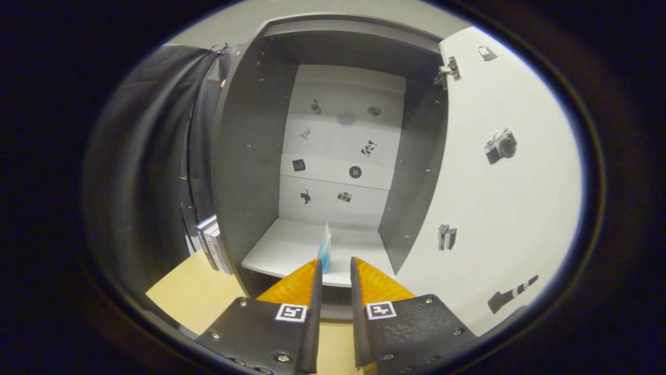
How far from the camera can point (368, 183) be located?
51.0cm

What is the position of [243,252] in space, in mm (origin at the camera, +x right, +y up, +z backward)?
(-205, -145, -313)

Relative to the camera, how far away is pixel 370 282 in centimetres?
10.3

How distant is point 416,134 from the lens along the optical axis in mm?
341

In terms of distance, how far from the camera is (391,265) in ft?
1.213

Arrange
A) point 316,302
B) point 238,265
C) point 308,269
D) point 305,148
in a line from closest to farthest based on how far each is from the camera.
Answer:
1. point 316,302
2. point 308,269
3. point 238,265
4. point 305,148

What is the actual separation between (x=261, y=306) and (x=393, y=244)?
0.386 metres

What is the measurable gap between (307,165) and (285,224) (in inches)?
8.52

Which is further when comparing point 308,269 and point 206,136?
point 206,136

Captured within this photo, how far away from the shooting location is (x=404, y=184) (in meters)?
0.394

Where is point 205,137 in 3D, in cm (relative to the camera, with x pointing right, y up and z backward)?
(-63.2, 31.5, -59.4)

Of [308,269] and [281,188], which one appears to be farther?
[281,188]

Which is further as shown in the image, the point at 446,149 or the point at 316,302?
the point at 446,149

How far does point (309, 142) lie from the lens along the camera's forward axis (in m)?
0.480

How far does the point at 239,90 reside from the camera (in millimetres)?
197

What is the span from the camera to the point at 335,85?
42.7 cm

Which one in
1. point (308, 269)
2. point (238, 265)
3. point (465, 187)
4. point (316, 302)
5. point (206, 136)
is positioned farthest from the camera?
point (206, 136)

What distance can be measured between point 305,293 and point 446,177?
241 mm

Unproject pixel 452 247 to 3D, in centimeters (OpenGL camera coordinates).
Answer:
(14.6, -7.7, -17.1)

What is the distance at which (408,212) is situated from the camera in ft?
1.144

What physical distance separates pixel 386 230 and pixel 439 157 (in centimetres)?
30.1

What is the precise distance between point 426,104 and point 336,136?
0.275 m

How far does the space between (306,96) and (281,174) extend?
0.963 ft
